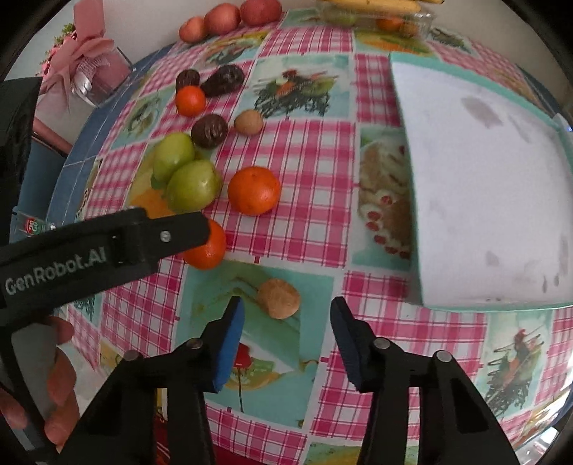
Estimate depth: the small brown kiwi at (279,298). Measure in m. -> 0.132 m
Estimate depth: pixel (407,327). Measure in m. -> 0.122 m
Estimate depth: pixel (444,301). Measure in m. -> 0.118 m
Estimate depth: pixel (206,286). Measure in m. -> 0.158 m
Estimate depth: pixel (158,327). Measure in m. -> 0.158 m
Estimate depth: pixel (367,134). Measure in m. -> 0.155 m
